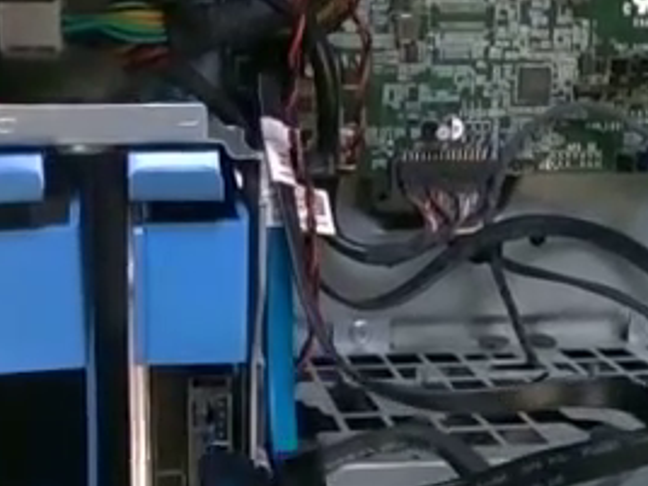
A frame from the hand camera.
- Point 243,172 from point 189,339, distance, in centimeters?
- roughly 3.2cm
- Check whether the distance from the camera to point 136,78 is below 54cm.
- Yep.
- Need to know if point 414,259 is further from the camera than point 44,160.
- Yep.
